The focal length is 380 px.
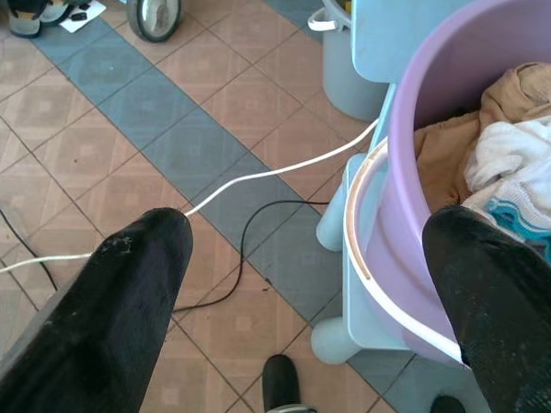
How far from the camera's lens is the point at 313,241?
0.83 m

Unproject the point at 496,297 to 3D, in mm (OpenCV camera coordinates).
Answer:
(41, 17, 68)

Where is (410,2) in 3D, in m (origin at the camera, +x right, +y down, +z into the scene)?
(0.121, -0.182, 0.326)

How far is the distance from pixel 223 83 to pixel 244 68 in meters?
0.07

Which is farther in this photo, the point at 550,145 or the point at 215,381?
the point at 215,381

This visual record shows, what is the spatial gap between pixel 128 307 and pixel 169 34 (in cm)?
110.9

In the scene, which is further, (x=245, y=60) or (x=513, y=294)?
(x=245, y=60)

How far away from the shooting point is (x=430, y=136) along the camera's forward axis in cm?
32.7

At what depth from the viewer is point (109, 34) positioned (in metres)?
1.04

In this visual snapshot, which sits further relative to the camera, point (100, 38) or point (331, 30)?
point (100, 38)

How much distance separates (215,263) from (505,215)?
0.65 m

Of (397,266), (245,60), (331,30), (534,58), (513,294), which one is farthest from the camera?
(245,60)

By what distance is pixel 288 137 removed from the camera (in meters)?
0.93

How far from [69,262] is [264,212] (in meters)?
0.45

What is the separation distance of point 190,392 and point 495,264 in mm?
782

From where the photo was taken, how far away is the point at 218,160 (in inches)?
35.87

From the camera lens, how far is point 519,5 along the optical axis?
11.10 inches

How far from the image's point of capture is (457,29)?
274mm

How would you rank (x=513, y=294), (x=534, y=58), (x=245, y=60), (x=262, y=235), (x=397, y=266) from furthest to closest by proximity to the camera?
(x=245, y=60) → (x=262, y=235) → (x=534, y=58) → (x=397, y=266) → (x=513, y=294)

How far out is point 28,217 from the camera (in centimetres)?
87.1

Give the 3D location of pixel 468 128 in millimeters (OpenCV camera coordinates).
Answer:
(171, -69, 323)

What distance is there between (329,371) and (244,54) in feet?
2.67

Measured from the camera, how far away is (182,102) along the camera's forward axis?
96.7 cm
